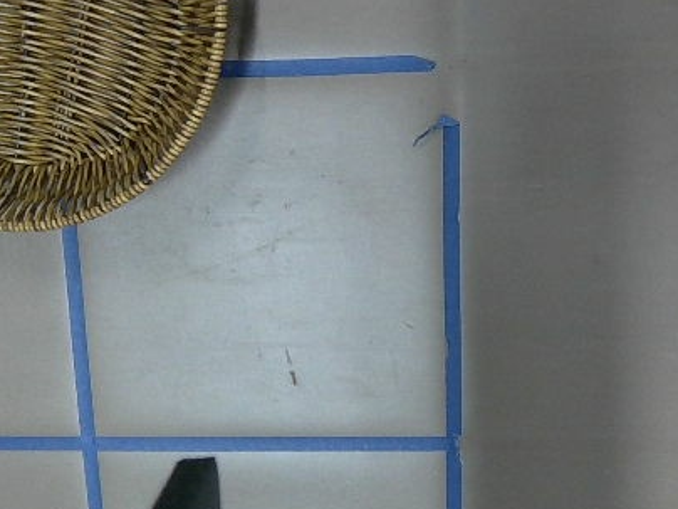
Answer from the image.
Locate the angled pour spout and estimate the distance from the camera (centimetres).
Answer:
This photo doesn't show any angled pour spout.
Find the basket. Give the pixel, then the depth in centimetres.
Answer:
(x=71, y=42), 46 cm
The spot at pixel (x=420, y=353) — depth? I need it in centimetres. No need to be exact.
Answer:
Approx. 48 cm.
